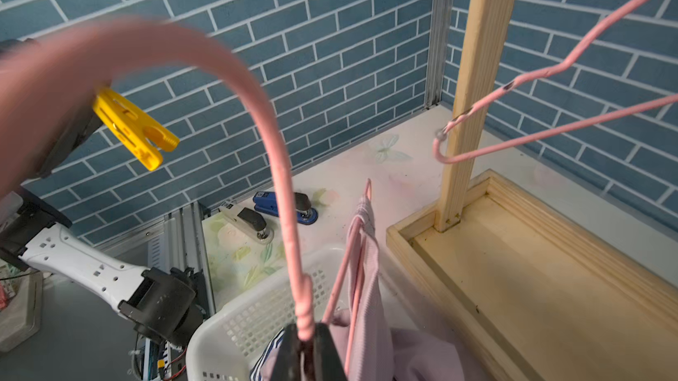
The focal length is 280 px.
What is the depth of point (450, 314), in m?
0.393
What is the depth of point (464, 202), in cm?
52.6
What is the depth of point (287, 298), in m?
0.427
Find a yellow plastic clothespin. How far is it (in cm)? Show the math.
Location: (136, 129)
Opposite edges: (119, 139), (143, 112)
Span in pixels = √((143 − 119)² + (139 − 112)²) = 36 px
Physical span ≈ 2.0 cm
Depth = focal length × physical span / span in pixels = 280 × 2.0 / 36 = 15.6 cm
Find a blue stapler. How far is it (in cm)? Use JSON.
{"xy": [265, 201], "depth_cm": 61.5}
